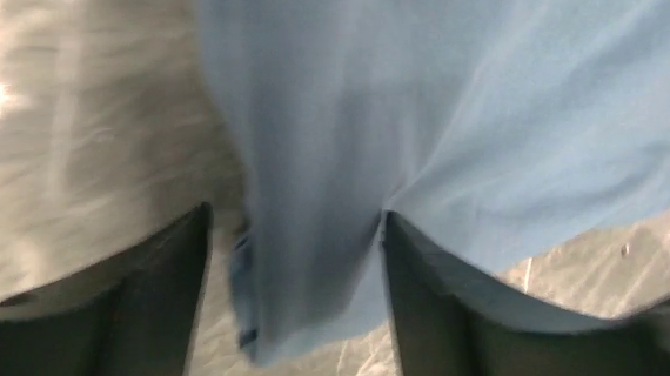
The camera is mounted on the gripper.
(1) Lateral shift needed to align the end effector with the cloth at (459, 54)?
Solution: 55 millimetres right
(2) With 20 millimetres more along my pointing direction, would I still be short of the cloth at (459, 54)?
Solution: yes
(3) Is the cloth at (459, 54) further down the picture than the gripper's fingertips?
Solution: no
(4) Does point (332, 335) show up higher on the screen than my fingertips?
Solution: no
